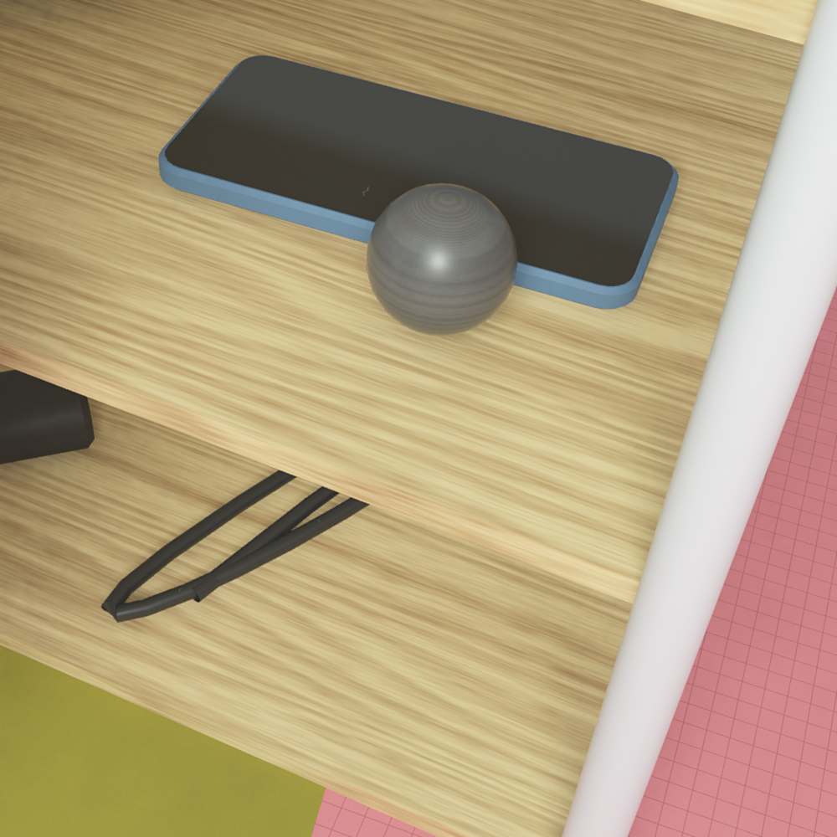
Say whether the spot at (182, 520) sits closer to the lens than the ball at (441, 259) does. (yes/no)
No.
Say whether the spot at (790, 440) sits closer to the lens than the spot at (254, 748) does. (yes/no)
No.
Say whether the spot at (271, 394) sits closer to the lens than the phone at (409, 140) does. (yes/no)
Yes.
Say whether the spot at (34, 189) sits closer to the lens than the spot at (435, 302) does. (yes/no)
No.
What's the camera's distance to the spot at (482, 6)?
The depth is 48.9cm.
